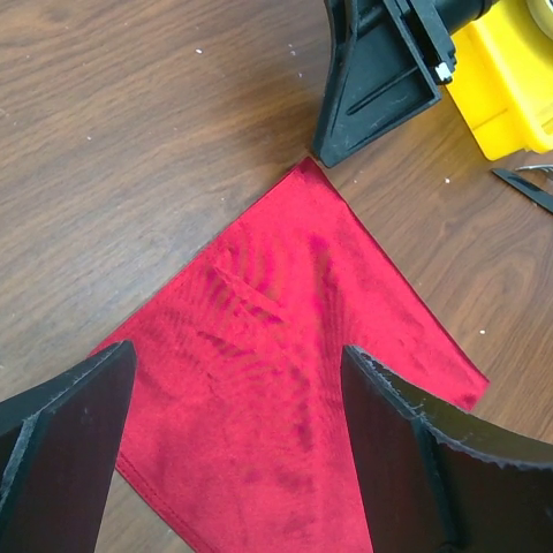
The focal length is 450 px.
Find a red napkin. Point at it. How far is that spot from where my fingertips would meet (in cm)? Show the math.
Where the fingertips would meet: at (236, 354), depth ≈ 14.8 cm
Red napkin: at (236, 448), depth ≈ 28.5 cm
Forward = object depth - fingertip depth = 28.5 - 14.8 = 13.7 cm
Right of the fingertips ≈ -0.7 cm
Down from the fingertips ≈ 8.3 cm
Total distance = sqrt(forward^2 + right^2 + down^2) = sqrt(13.7^2 + (-0.7)^2 + 8.3^2) = 16.0 cm
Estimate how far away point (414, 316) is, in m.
0.360
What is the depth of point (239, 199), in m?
0.321
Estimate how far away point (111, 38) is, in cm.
30.5
